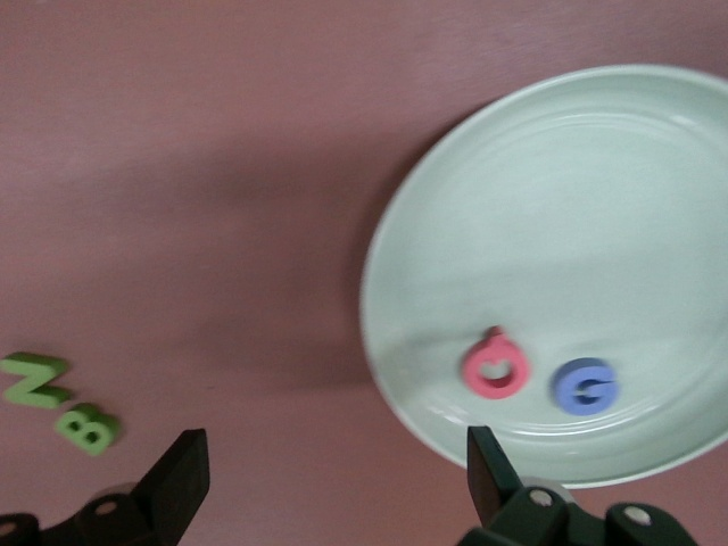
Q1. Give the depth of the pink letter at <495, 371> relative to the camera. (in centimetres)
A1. 23 cm

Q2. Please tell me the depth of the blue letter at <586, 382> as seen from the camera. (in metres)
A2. 0.23 m

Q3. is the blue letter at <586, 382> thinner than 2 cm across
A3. No

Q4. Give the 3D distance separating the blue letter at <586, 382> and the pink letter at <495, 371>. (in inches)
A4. 2 in

